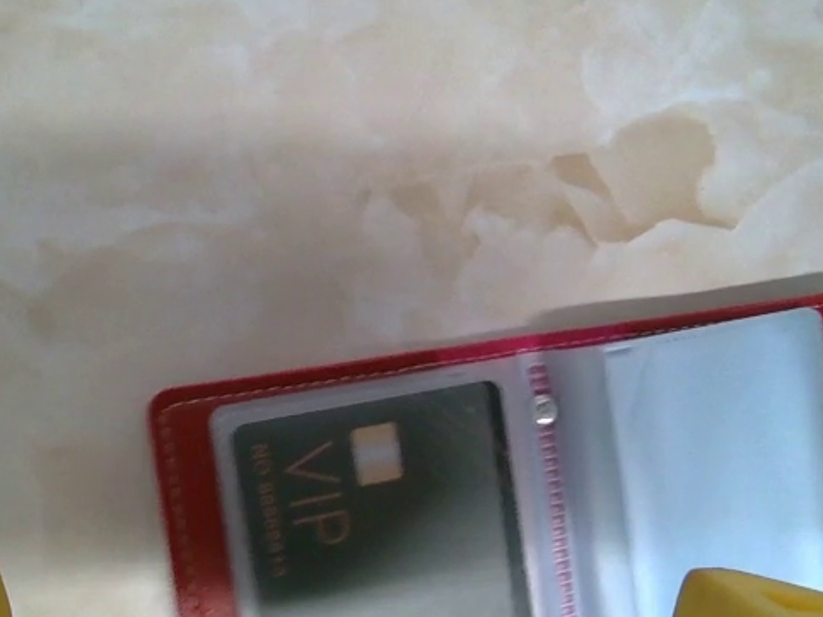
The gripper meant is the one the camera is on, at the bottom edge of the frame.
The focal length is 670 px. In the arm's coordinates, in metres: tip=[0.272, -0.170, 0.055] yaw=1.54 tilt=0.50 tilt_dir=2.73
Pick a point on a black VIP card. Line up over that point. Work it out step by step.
Black VIP card: at (378, 501)
Spot straight below the gripper: (298, 524)
Offset right in the picture ≈ 0.016 m
Offset up in the picture ≈ 0.004 m
Picture right, in the arm's axes = (cos(yaw), sin(yaw)) = (cos(1.54), sin(1.54)) = (0.031, 1.000)
Picture up, in the arm's axes = (-sin(yaw), cos(yaw)) = (-1.000, 0.031)
Move = offset right * picture right + offset up * picture up = 0.016 * (0.031, 1.000) + 0.004 * (-1.000, 0.031) = (-0.004, 0.016) m
Target = tip + move = (0.272, -0.170) + (-0.004, 0.016) = (0.268, -0.154) m
Distance to move = sqrt((-0.004)^2 + 0.016^2) = 0.016 m
Lined up already (within 0.02 m)? 0.016 < 0.02, so yes
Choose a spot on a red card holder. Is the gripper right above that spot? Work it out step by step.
Red card holder: at (181, 414)
Spot straight below the gripper: (298, 524)
Offset right in the picture ≈ -0.024 m
Offset up in the picture ≈ 0.022 m
Picture right, in the arm's axes = (cos(yaw), sin(yaw)) = (cos(1.54), sin(1.54)) = (0.031, 1.000)
Picture up, in the arm's axes = (-sin(yaw), cos(yaw)) = (-1.000, 0.031)
Move = offset right * picture right + offset up * picture up = -0.024 * (0.031, 1.000) + 0.022 * (-1.000, 0.031) = (-0.023, -0.023) m
Target = tip + move = (0.272, -0.170) + (-0.023, -0.023) = (0.249, -0.193) m
Distance to move = sqrt((-0.023)^2 + (-0.023)^2) = 0.033 m
Lined up (within 0.02 m)? 0.033 >= 0.02, so no
